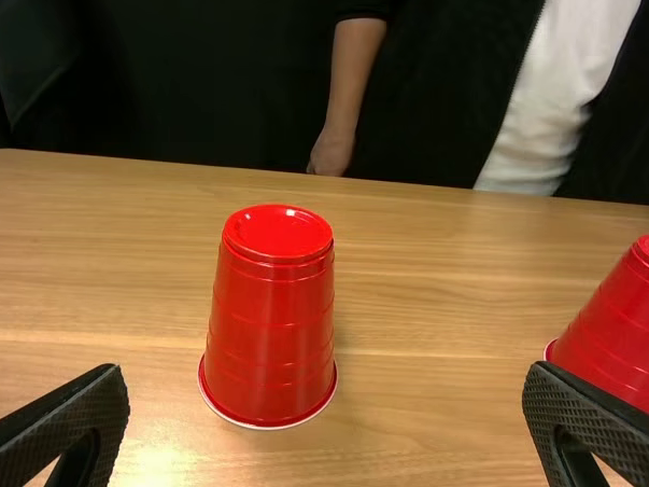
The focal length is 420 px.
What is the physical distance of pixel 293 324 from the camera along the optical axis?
22.9 centimetres

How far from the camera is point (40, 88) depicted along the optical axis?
59.1cm

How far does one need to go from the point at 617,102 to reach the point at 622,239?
0.215 metres

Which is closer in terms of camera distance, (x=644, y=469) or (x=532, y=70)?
(x=644, y=469)

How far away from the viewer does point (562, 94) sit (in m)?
0.600

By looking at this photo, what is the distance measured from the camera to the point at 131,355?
28.9 cm

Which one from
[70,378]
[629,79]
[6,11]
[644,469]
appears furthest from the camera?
[629,79]

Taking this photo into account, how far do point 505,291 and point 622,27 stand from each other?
0.425 m

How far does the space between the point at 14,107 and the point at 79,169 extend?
17.9 centimetres

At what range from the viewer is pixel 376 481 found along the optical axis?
23.4 cm

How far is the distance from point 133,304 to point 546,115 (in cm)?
60.5

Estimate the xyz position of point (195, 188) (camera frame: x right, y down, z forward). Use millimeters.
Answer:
(-165, -71, 535)

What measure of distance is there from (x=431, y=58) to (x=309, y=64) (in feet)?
0.610

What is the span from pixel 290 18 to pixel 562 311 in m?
0.534

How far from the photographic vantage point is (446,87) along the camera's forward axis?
60.8cm

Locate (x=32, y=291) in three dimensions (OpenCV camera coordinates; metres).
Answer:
(-0.234, 0.038, 0.332)

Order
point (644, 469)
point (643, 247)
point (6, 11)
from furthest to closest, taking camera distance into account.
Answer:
point (6, 11), point (643, 247), point (644, 469)

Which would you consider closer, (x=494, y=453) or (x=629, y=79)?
(x=494, y=453)

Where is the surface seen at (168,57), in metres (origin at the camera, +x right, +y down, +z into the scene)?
(-0.237, -0.282, 0.633)

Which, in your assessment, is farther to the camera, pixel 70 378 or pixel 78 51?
pixel 78 51

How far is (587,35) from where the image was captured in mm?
561

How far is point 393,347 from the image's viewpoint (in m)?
0.329

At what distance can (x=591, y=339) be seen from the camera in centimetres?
26.5
